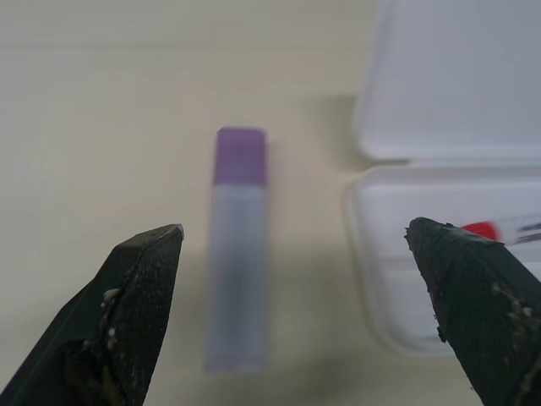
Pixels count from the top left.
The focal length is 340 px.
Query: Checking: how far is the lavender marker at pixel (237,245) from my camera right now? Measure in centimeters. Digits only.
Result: 15.8
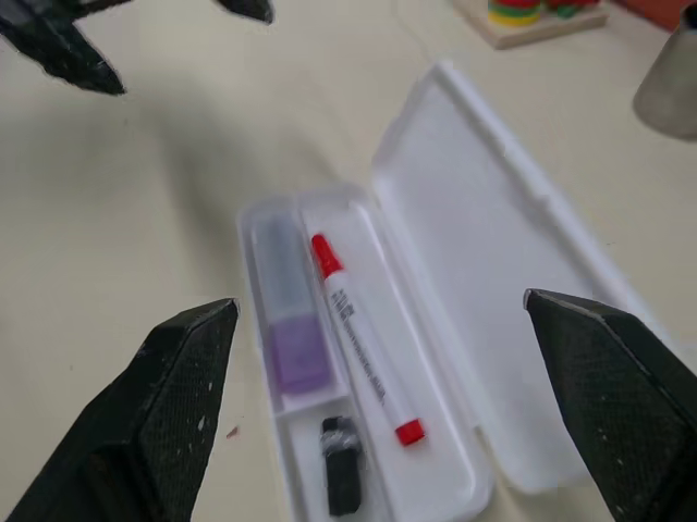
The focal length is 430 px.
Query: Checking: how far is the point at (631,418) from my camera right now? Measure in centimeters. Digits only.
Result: 6.7
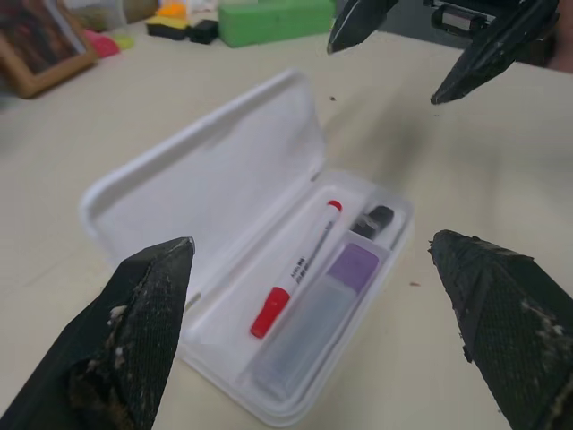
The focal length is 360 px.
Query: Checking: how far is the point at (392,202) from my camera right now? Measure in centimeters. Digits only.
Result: 31.4
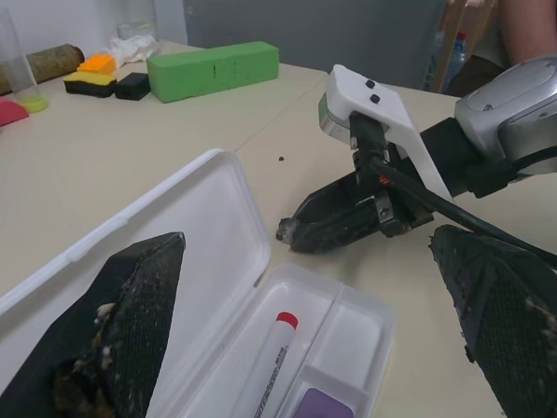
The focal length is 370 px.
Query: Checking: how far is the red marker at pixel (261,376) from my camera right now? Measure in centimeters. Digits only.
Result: 20.2
